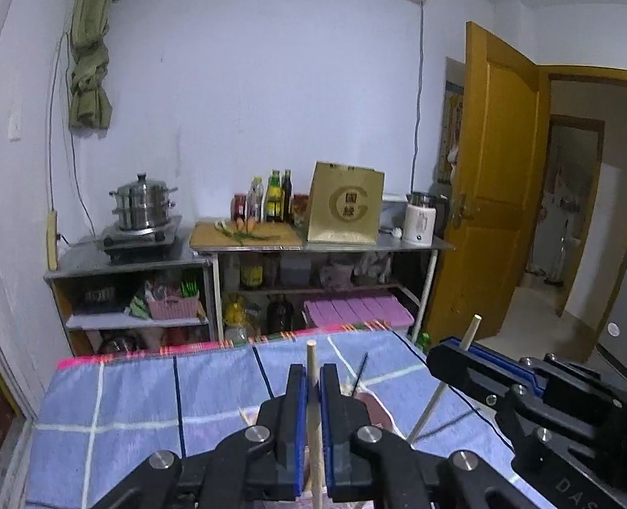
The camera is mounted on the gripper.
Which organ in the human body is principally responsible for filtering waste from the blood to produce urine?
The kidney
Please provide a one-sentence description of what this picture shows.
Two black robotic grippers, one with a thin wooden stick between its jaws, are positioned over a table with a blue checked cloth in a room with kitchen items on metal counters and an open wooden door.
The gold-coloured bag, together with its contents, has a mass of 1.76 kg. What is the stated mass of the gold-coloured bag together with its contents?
1.76 kg
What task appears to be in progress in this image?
Handling thin wooden sticks
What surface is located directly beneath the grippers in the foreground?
A table with a blue checked cloth
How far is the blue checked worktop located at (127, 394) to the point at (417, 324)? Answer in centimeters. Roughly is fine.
142 cm
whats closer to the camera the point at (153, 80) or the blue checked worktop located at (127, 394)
the blue checked worktop located at (127, 394)
